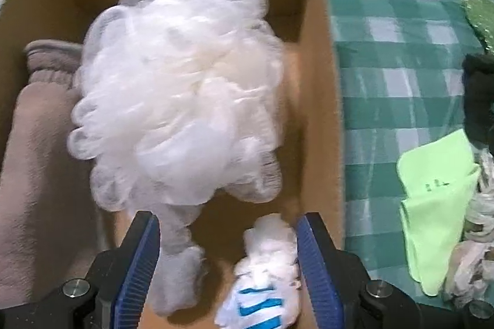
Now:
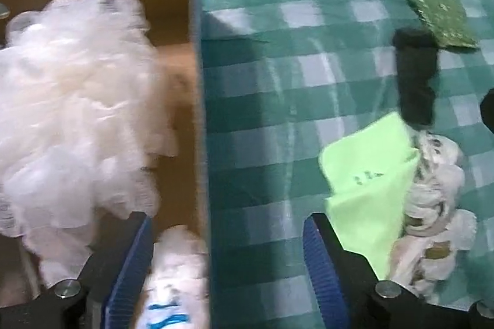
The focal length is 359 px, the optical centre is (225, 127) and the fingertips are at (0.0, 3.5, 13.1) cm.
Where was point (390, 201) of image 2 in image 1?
[454, 208]
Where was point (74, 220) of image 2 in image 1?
[193, 197]
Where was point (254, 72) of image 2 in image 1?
[344, 78]
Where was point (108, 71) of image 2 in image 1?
[237, 55]
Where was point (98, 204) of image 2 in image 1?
[224, 183]
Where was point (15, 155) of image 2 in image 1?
[141, 125]
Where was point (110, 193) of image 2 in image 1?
[241, 173]
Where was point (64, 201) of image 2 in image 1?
[193, 176]
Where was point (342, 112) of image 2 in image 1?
[417, 124]
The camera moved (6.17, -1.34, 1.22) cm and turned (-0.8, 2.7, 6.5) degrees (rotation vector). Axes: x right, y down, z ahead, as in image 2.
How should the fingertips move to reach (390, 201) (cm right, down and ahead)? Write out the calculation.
In image 1: (454, 208)
Lens distortion: too large to triangulate
Depth by eye ≈ 25.0 cm
Right of the camera ≈ 12.6 cm
Down from the camera ≈ 5.6 cm
From the fingertips = (right, down, depth) - fingertips = (12.6, 5.6, 25.0) - (0.0, 3.5, 13.1) = (12.6, 2.1, 11.9) cm
Would closing now pinch that exact spot? no
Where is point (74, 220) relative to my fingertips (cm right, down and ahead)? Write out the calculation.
In image 1: (193, 197)
Lens distortion: too large to triangulate
Depth by eye ≈ 17.7 cm
Right of the camera ≈ -8.2 cm
Down from the camera ≈ 5.0 cm
From the fingertips = (right, down, depth) - fingertips = (-8.2, 5.0, 17.7) - (0.0, 3.5, 13.1) = (-8.2, 1.5, 4.6) cm
Would closing now pinch that exact spot? no
